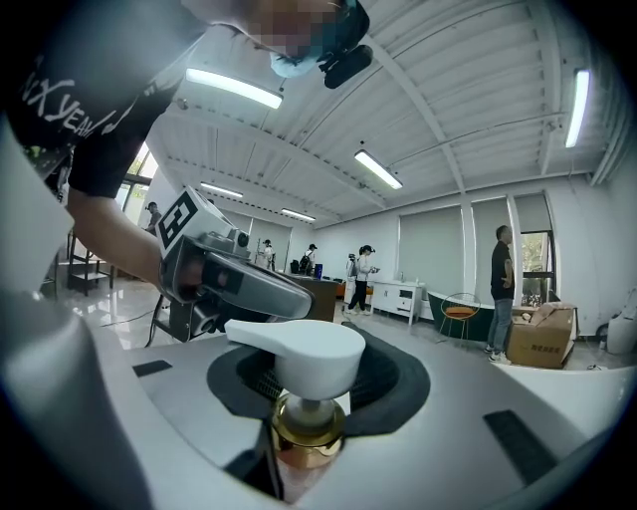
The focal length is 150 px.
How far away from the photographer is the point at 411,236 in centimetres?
372.9

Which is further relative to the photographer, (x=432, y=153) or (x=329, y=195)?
(x=329, y=195)

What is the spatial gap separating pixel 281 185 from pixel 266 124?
214.9cm

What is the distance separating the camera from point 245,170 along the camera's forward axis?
3.49m

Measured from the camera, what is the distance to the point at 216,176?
3547mm

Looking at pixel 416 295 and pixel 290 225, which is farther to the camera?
pixel 290 225

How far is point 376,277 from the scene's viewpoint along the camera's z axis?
4309 mm

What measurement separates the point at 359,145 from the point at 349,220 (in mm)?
3244

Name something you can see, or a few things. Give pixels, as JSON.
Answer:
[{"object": "gold collar", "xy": [309, 423]}]

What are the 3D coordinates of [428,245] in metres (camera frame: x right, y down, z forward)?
(2.773, -0.175, 3.346)

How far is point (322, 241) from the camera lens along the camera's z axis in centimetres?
634.5

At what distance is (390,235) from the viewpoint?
13.738 feet

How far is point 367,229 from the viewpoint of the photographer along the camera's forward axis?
4852 mm

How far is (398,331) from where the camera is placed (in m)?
2.33

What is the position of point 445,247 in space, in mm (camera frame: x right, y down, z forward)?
(3027, -117, 3004)

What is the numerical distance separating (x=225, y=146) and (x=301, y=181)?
6.729ft

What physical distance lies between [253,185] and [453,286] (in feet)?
19.50

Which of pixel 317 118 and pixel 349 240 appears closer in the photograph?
pixel 317 118
